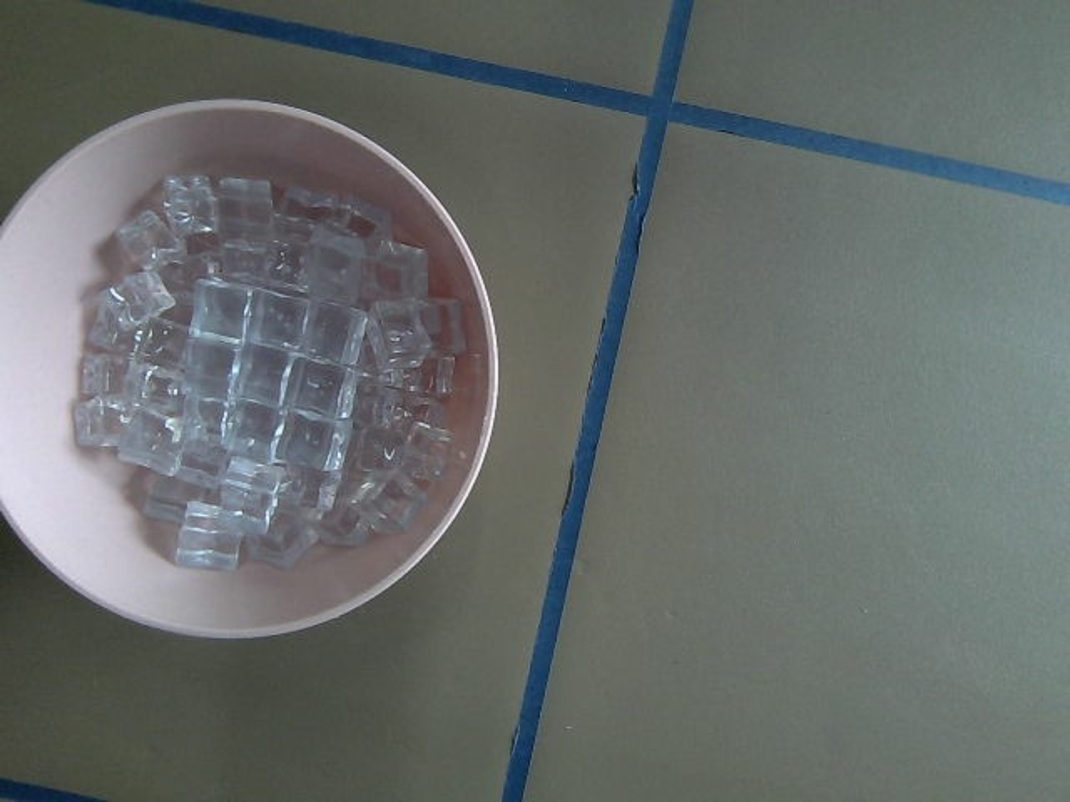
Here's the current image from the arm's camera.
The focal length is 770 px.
**For a two-finger grasp, how wide is the ice @ column 209, row 535? Report lengths in m.**
0.025

**Distance of the large pink bowl @ column 64, row 493 from the lens? Report lengths in m.**
0.321

**What is the true 3D distance from the large pink bowl @ column 64, row 493 to the ice @ column 209, row 535? Report lengths in m.**
0.060

**From the camera, how far is the ice @ column 209, row 535? Report lengths in m.**
0.334

